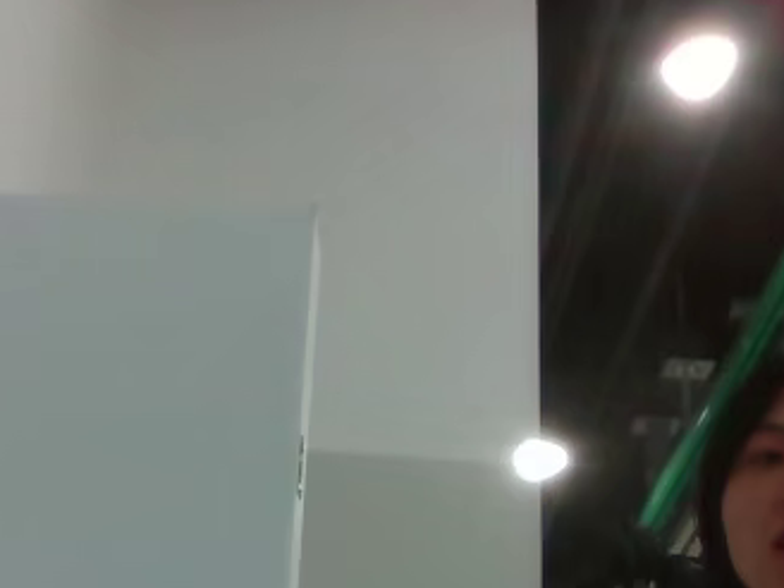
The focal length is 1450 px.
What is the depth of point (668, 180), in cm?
396.6
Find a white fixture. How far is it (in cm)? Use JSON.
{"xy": [701, 65], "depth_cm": 330.6}
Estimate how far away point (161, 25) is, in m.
2.47
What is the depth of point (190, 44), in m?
2.45
